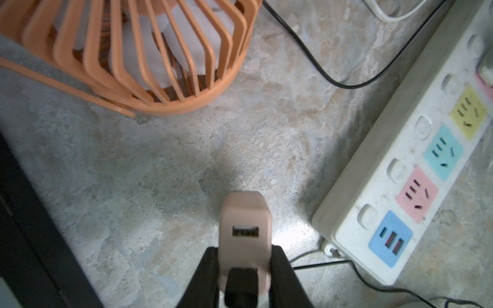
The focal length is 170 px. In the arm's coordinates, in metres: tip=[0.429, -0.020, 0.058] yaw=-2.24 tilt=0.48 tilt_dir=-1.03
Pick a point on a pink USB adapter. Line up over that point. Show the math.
Pink USB adapter: pixel (245, 221)
Spot straight below the gripper: (244, 253)
Offset right in the picture ≈ -0.002 m
Offset up in the picture ≈ 0.024 m
Picture right, in the arm's axes = (cos(yaw), sin(yaw)) = (cos(-2.24), sin(-2.24)) = (-0.620, -0.784)
Picture up, in the arm's axes = (-sin(yaw), cos(yaw)) = (0.784, -0.620)
Move = offset right × picture right + offset up × picture up = -0.002 × (-0.620, -0.784) + 0.024 × (0.784, -0.620) = (0.020, -0.013) m
New position = tip + move = (0.429, -0.020) + (0.020, -0.013) = (0.449, -0.033) m
Distance to move = √(0.020² + (-0.013)²) = 0.024 m
Lined up before the move (within 0.02 m)? 0.024 ≥ 0.02, so no
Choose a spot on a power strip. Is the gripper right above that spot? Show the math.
Power strip: pixel (354, 186)
Spot straight below the gripper: (244, 253)
Offset right in the picture ≈ 0.092 m
Offset up in the picture ≈ 0.027 m
Picture right, in the arm's axes = (cos(yaw), sin(yaw)) = (cos(-2.24), sin(-2.24)) = (-0.620, -0.784)
Picture up, in the arm's axes = (-sin(yaw), cos(yaw)) = (0.784, -0.620)
Move = offset right × picture right + offset up × picture up = 0.092 × (-0.620, -0.784) + 0.027 × (0.784, -0.620) = (-0.036, -0.089) m
New position = tip + move = (0.429, -0.020) + (-0.036, -0.089) = (0.393, -0.109) m
Distance to move = √((-0.036)² + (-0.089)²) = 0.096 m
Lined up (within 0.02 m)? 0.096 ≥ 0.02, so no
